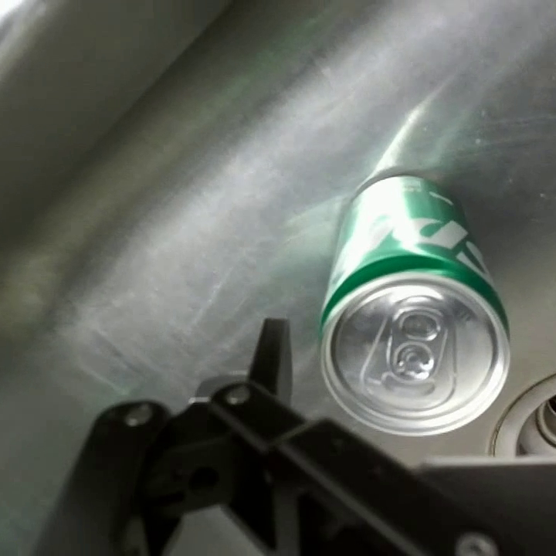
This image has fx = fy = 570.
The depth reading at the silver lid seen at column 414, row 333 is 16 centimeters.
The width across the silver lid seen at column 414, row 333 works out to 5 centimeters.
